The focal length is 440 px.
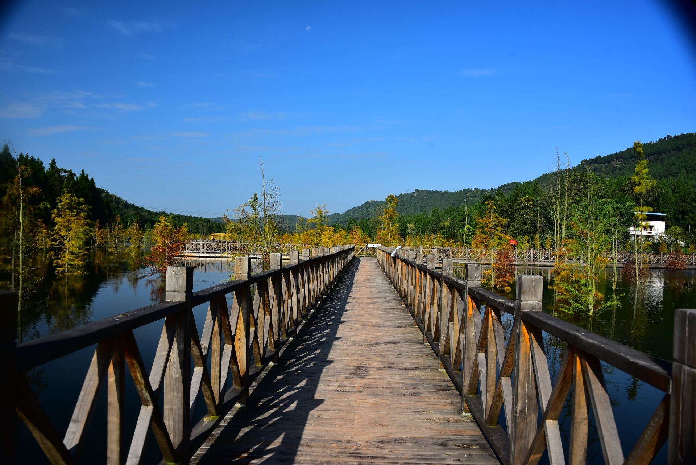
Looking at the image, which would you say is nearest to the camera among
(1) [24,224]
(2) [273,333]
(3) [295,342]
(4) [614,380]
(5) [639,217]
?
(2) [273,333]

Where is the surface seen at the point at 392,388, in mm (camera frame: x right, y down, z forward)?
(392, 1387, 3875)

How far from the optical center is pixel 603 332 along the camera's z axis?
44.0ft

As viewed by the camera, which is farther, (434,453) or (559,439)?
(434,453)

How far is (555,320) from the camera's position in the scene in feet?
6.22

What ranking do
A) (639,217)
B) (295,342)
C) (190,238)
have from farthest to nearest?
(190,238) → (639,217) → (295,342)

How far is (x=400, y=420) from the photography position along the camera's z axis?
3.15 meters

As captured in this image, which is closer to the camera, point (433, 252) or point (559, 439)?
point (559, 439)

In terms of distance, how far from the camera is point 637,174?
33.6 metres

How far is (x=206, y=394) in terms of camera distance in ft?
8.95

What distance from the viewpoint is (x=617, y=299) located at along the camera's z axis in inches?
754

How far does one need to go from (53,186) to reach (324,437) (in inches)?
1915

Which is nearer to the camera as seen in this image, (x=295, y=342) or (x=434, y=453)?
(x=434, y=453)

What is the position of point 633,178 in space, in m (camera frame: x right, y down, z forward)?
(21.37, -4.06, 32.56)

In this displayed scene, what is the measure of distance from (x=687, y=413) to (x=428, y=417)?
7.91 feet

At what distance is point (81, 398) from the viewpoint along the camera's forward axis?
145cm

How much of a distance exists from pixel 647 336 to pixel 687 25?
10029mm

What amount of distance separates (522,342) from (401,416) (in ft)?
4.76

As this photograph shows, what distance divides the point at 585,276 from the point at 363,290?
10.1m

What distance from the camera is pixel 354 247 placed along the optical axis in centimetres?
2436

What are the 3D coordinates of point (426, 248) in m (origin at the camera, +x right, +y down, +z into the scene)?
(8.09, 1.66, 44.66)

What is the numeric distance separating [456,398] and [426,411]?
0.43 metres

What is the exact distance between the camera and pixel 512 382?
8.86ft
